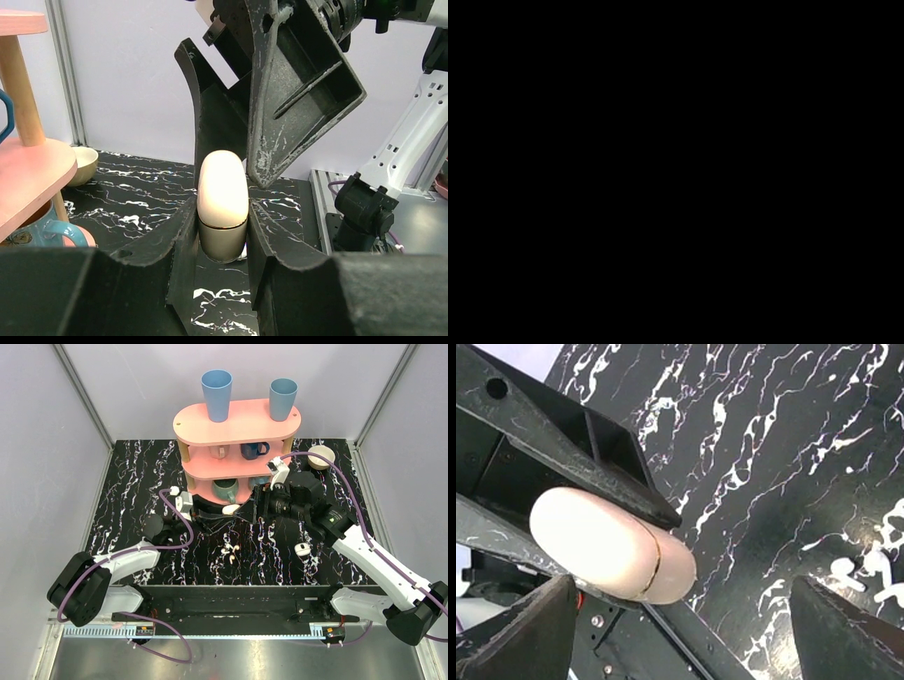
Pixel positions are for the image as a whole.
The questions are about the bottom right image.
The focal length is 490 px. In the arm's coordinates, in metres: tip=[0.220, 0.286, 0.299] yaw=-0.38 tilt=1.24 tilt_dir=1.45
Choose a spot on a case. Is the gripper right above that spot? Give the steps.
Case: at (608, 546)
Going straight down, the gripper lands at: (679, 583)
Gap right in the image ≈ -0.009 m
Gap up in the image ≈ 0.009 m
Image right, in the arm's axes = (cos(yaw), sin(yaw)) = (cos(-0.38), sin(-0.38)) = (0.929, -0.371)
Image up, in the arm's axes = (-sin(yaw), cos(yaw)) = (0.371, 0.929)
Move = gap right × image right + gap up × image up = -0.009 × (0.929, -0.371) + 0.009 × (0.371, 0.929) = (-0.005, 0.012) m
New position = tip + move = (0.220, 0.286) + (-0.005, 0.012) = (0.215, 0.298) m
Distance to move = √((-0.005)² + 0.012²) = 0.013 m
Lined up (within 0.02 m)? 0.013 < 0.02, so yes
